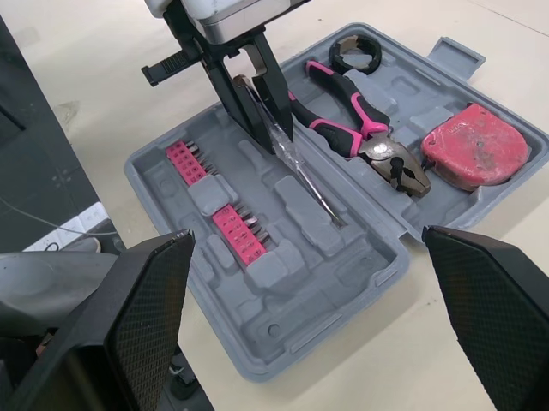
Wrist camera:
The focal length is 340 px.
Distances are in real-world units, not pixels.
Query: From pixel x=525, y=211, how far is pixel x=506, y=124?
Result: 6.4cm
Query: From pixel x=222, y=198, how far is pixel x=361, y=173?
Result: 10.0cm
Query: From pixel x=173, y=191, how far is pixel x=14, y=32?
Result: 39.3cm
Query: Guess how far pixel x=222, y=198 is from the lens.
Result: 24.0cm
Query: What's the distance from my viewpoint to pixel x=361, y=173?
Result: 23.5cm
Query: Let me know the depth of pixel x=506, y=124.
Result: 23.5cm
